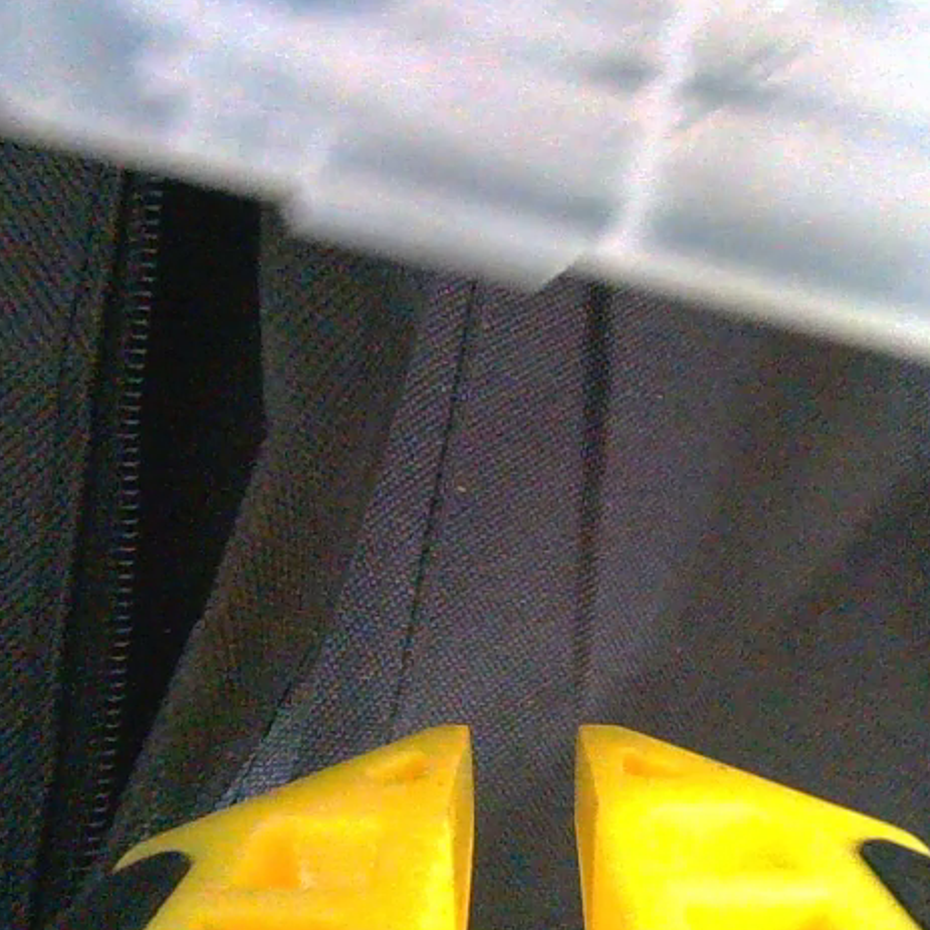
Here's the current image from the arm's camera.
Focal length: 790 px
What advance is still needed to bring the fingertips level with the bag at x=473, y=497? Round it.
4 centimeters along the approach axis.
